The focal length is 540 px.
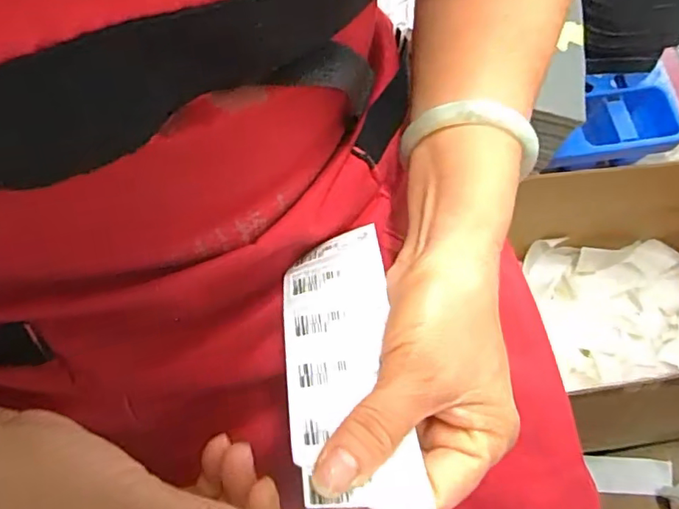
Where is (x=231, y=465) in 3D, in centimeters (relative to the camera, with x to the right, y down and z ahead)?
(-4.6, 8.9, 22.4)

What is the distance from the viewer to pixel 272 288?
0.289 m

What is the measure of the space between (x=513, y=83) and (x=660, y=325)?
937 millimetres

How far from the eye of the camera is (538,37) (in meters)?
0.288

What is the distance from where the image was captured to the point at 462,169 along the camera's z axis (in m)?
0.262

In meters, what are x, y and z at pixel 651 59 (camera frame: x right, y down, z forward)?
(0.628, -0.393, 1.131)

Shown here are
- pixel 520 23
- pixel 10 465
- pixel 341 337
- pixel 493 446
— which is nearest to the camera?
pixel 10 465

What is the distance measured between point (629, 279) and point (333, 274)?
3.065 ft

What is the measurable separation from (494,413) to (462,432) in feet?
0.050

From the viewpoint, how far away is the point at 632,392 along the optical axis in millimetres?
1077

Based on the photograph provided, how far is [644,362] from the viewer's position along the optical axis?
0.989 metres

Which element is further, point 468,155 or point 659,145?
point 659,145

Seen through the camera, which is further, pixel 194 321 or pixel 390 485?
pixel 194 321

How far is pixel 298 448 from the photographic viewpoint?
21.6 centimetres

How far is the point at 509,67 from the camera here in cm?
28.2

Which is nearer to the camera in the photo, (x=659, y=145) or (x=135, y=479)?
(x=135, y=479)

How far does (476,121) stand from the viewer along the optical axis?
0.865 ft

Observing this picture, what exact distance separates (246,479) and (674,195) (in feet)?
3.496

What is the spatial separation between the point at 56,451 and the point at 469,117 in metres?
0.227

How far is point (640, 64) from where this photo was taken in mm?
1138

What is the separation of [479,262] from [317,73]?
107 mm

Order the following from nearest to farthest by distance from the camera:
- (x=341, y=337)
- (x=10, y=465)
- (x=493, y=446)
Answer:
1. (x=10, y=465)
2. (x=493, y=446)
3. (x=341, y=337)

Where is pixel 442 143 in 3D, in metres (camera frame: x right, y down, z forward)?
(0.051, -0.054, 0.270)
